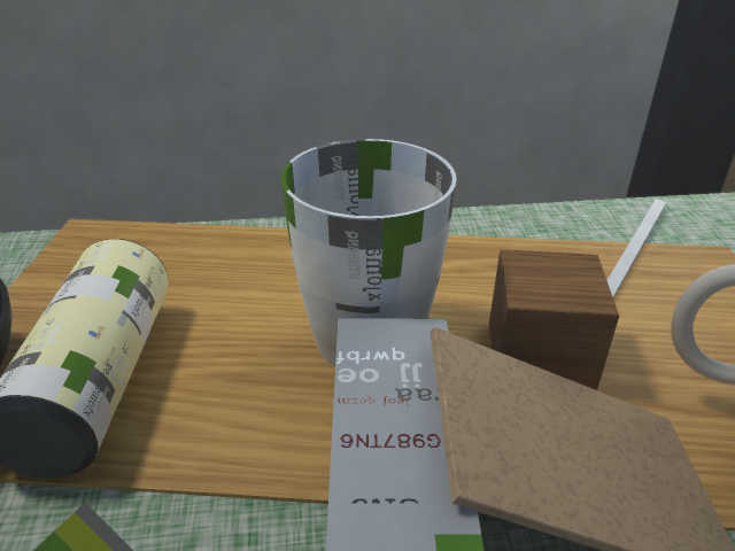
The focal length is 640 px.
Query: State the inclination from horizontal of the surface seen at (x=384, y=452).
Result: approx. 0°
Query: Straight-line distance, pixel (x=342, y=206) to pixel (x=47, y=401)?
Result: approx. 18.3cm
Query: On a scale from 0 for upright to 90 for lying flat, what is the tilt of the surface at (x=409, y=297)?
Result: approx. 7°
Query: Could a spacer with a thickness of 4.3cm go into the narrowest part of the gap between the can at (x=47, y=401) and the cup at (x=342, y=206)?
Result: yep
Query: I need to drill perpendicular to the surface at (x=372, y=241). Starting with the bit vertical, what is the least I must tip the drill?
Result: approx. 89°
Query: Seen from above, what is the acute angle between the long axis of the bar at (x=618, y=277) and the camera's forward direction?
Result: approx. 33°
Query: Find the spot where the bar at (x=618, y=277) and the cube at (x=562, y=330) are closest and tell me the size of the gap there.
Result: approx. 3.5cm
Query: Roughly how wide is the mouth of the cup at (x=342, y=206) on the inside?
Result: approx. 8.3cm
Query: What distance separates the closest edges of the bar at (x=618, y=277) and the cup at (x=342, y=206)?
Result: approx. 12.0cm
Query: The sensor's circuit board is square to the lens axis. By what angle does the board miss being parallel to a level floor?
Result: approx. 55°
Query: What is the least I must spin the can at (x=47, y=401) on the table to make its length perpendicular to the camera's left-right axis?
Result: approx. 0°
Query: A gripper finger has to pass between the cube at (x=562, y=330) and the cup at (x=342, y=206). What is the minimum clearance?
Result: approx. 3.3cm
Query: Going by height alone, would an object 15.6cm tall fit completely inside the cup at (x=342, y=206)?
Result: nope
